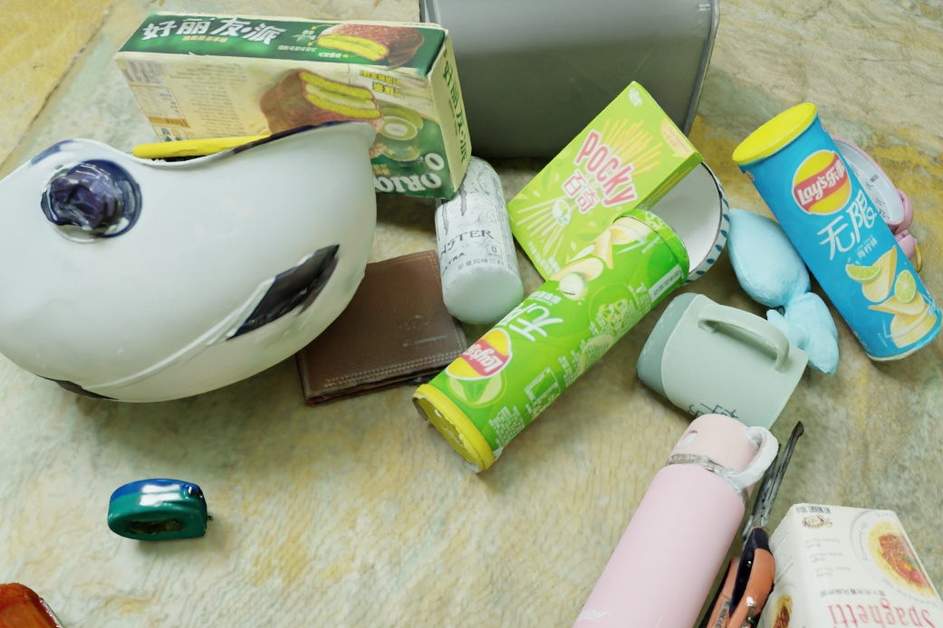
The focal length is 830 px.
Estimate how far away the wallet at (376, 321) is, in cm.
61.5
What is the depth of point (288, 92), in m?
0.594
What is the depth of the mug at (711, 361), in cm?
60.9
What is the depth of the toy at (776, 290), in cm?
69.2
